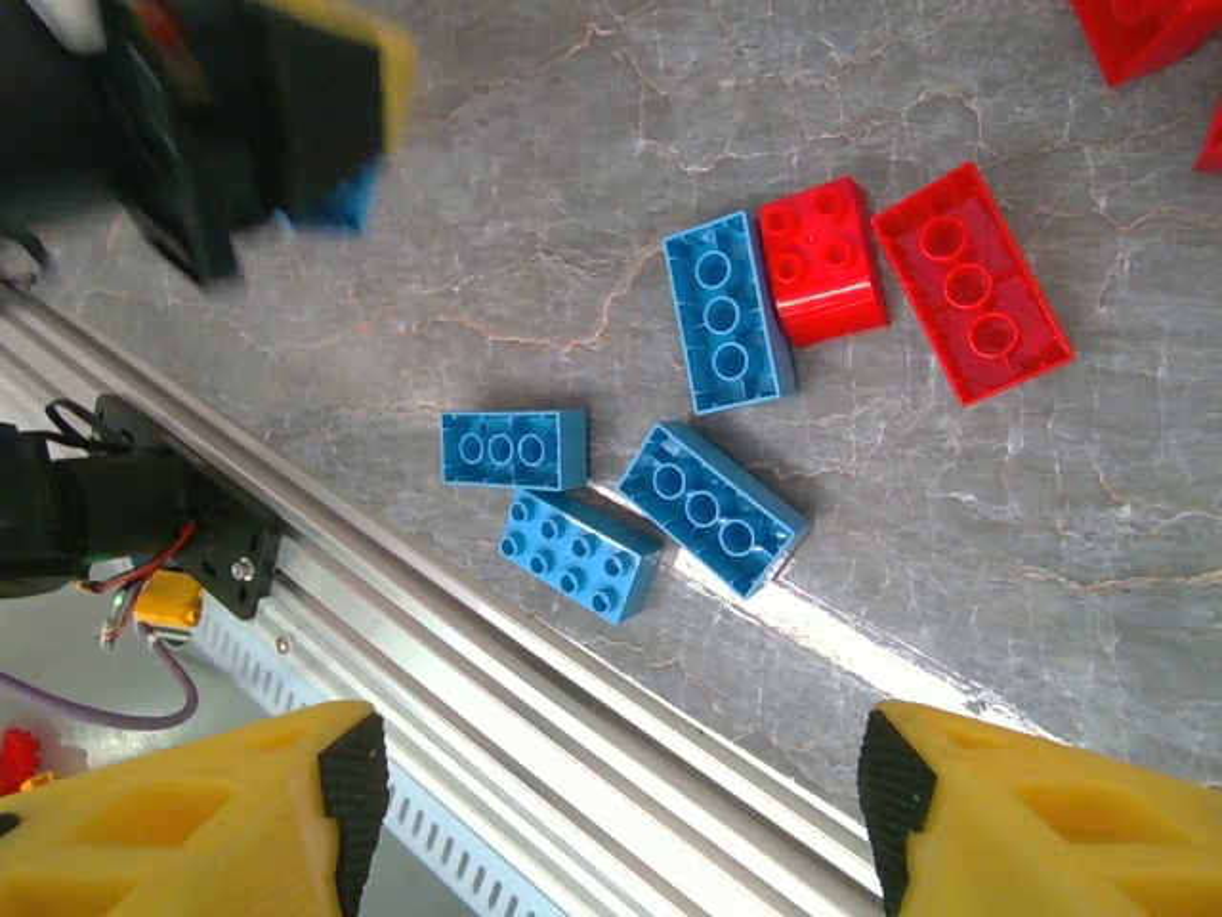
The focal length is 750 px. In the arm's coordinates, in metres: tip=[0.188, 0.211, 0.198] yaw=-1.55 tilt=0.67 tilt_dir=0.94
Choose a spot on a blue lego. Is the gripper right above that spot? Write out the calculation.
Blue lego: pixel (680, 478)
Where the gripper would land: (914, 525)
Error right in the picture ≈ -0.081 m
Error up in the picture ≈ 0.013 m
Picture right, in the arm's axes = (cos(yaw), sin(yaw)) = (cos(-1.55), sin(-1.55)) = (0.021, -1.000)
Picture up, in the arm's axes = (-sin(yaw), cos(yaw)) = (1.000, 0.021)
Move = error right * picture right + error up * picture up = -0.081 * (0.021, -1.000) + 0.013 * (1.000, 0.021) = (0.011, 0.081) m
Target = tip + move = (0.188, 0.211) + (0.011, 0.081) = (0.199, 0.292) m
Length of the move = sqrt(0.011^2 + 0.081^2) = 0.082 m
Lined up (within 0.02 m)? 0.082 >= 0.02, so no
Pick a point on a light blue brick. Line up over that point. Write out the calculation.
Light blue brick: pixel (562, 539)
Where the gripper would land: (914, 525)
Error right in the picture ≈ -0.130 m
Error up in the picture ≈ -0.014 m
Picture right, in the arm's axes = (cos(yaw), sin(yaw)) = (cos(-1.55), sin(-1.55)) = (0.021, -1.000)
Picture up, in the arm's axes = (-sin(yaw), cos(yaw)) = (1.000, 0.021)
Move = error right * picture right + error up * picture up = -0.130 * (0.021, -1.000) + (-0.014) * (1.000, 0.021) = (-0.017, 0.130) m
Target = tip + move = (0.188, 0.211) + (-0.017, 0.130) = (0.171, 0.341) m
Length of the move = sqrt((-0.017)^2 + 0.130^2) = 0.131 m
Lined up before moving (within 0.02 m)? 0.131 >= 0.02, so no
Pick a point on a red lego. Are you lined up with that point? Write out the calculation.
Red lego: pixel (974, 291)
Where the gripper would land: (914, 525)
Error right in the picture ≈ 0.019 m
Error up in the picture ≈ 0.074 m
Picture right, in the arm's axes = (cos(yaw), sin(yaw)) = (cos(-1.55), sin(-1.55)) = (0.021, -1.000)
Picture up, in the arm's axes = (-sin(yaw), cos(yaw)) = (1.000, 0.021)
Move = error right * picture right + error up * picture up = 0.019 * (0.021, -1.000) + 0.074 * (1.000, 0.021) = (0.074, -0.017) m
Target = tip + move = (0.188, 0.211) + (0.074, -0.017) = (0.262, 0.194) m
Length of the move = sqrt(0.074^2 + (-0.017)^2) = 0.076 m
Lined up (within 0.02 m)? 0.076 >= 0.02, so no
